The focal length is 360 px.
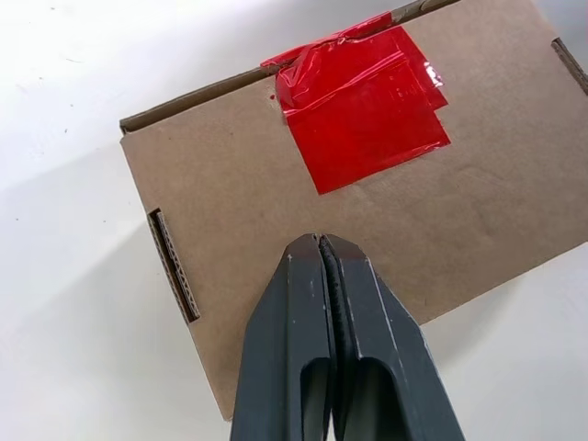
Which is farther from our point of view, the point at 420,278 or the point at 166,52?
the point at 166,52

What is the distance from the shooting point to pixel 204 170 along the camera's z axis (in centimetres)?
10.7

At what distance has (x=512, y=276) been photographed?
0.322 feet

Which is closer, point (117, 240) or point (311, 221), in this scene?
point (311, 221)

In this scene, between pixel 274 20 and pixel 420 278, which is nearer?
pixel 420 278

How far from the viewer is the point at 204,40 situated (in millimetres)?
184

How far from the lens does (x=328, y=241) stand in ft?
0.311

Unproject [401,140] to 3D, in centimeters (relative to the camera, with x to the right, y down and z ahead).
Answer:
(3.3, -2.4, 10.8)

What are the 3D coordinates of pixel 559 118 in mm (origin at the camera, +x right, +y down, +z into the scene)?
(82, -31, 109)

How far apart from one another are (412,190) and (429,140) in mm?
17

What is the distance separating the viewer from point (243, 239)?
102 mm

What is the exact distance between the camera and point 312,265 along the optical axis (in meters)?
0.078

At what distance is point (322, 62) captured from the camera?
0.379 ft

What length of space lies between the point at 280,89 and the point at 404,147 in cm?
4.2

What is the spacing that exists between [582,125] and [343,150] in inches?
2.88

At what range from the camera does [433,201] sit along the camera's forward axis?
0.342ft

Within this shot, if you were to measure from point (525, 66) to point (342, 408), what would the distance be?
0.116m

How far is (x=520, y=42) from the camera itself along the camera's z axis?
11.6 cm

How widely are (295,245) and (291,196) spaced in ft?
0.065

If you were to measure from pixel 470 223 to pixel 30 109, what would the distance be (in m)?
0.207

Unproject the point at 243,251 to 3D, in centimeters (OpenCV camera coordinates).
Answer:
(-1.4, 0.8, 10.2)
